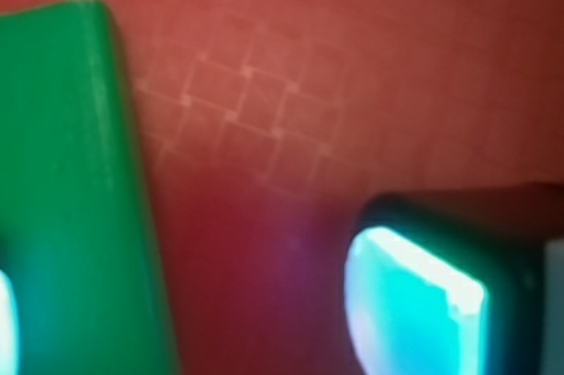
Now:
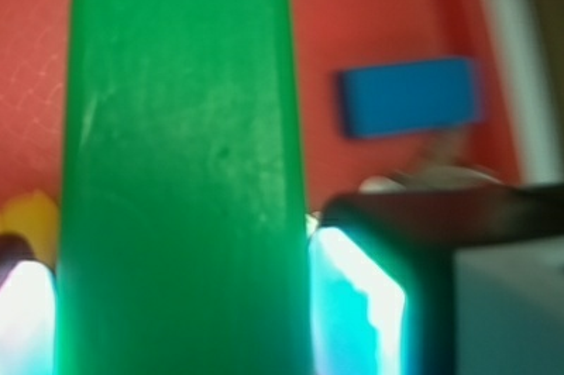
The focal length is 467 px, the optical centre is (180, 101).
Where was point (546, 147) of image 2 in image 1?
out of view
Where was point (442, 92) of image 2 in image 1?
out of view
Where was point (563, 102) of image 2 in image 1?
out of view
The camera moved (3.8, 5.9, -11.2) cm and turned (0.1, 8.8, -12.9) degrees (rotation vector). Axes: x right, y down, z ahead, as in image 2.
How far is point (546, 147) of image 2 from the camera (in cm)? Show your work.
Same point in image 1: out of view, so can't triangulate
Depth by eye ≈ 22.8 cm
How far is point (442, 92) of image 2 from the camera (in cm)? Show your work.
Same point in image 1: out of view, so can't triangulate
Depth by eye ≈ 20.0 cm
